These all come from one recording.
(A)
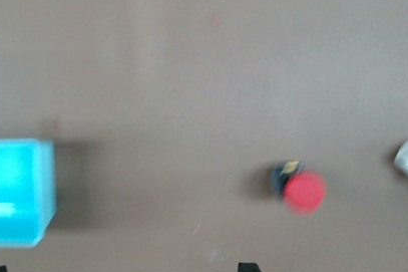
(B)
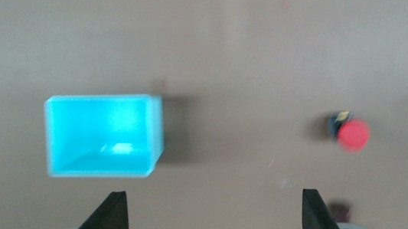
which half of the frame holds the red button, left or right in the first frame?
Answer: right
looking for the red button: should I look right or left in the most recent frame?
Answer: right
